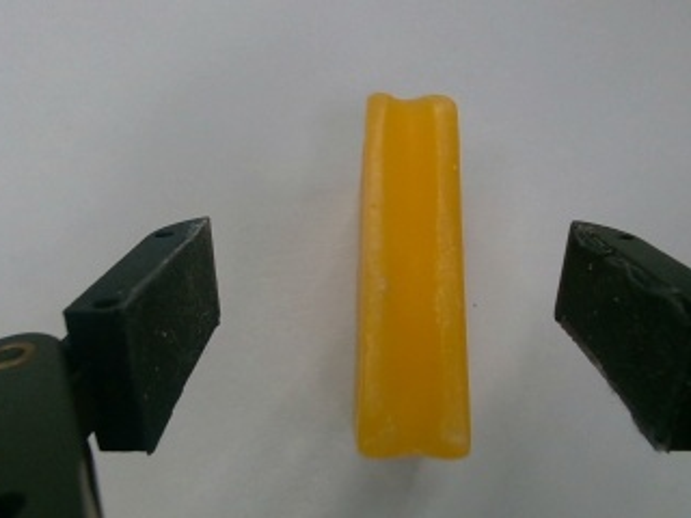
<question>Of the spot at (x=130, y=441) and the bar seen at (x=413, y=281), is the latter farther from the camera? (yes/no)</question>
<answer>Yes.</answer>
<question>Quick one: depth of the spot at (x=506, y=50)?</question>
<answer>Roughly 23.1 centimetres from the viewpoint.</answer>
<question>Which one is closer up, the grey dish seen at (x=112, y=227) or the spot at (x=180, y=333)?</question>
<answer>I can't see the grey dish here.</answer>
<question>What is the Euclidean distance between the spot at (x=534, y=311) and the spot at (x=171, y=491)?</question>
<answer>Just about 16.2 centimetres.</answer>
